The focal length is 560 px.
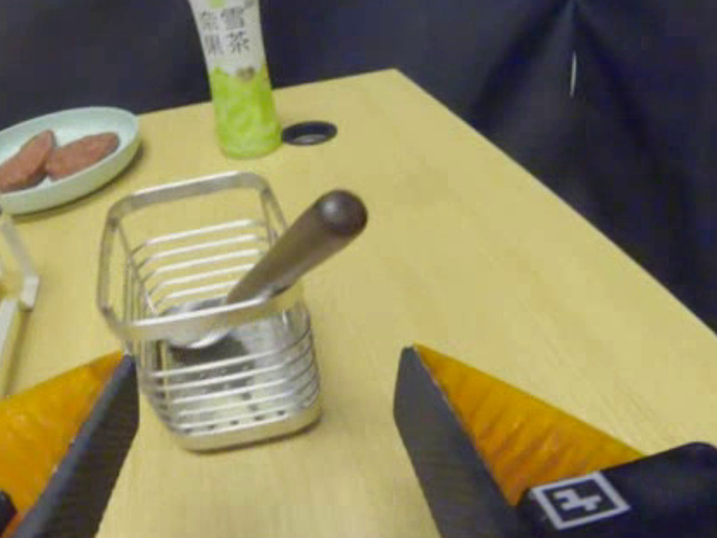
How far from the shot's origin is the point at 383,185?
410 millimetres

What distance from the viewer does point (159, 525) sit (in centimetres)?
19.6

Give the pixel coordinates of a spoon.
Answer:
(290,252)

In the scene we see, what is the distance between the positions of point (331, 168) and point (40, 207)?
247mm

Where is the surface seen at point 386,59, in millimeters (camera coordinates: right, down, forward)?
(48, -340, 745)

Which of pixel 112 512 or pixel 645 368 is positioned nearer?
pixel 112 512

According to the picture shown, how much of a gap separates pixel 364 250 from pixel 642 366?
187mm

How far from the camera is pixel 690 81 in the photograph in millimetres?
604

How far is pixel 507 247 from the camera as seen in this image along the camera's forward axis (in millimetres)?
333

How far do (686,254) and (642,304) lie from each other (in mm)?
559

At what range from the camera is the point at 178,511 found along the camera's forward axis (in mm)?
203

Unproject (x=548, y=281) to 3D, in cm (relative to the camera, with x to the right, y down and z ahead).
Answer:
(10.8, 1.3, 30.3)

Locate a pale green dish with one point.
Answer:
(12, 188)

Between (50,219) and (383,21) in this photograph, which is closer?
(50,219)

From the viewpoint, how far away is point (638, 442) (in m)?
0.21

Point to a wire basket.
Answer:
(207, 375)

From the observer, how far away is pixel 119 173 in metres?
0.47

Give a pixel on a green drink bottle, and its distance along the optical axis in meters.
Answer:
(233, 56), 0.408 meters

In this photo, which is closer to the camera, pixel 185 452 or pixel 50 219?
pixel 185 452

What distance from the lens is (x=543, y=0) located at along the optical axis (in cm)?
73.5
